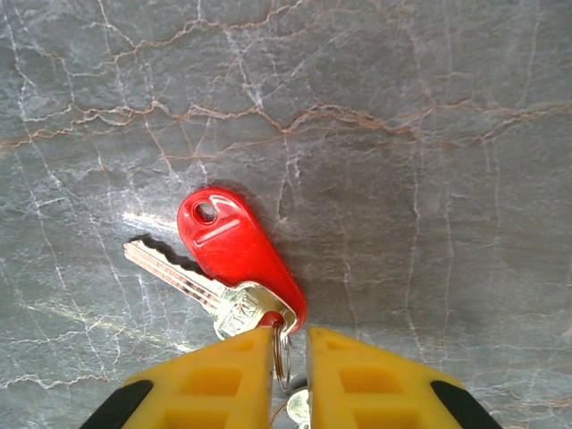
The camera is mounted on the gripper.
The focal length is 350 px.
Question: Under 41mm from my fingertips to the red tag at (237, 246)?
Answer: Yes

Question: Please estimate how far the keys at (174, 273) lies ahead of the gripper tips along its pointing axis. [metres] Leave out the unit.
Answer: 0.015

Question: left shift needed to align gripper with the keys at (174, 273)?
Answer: Yes

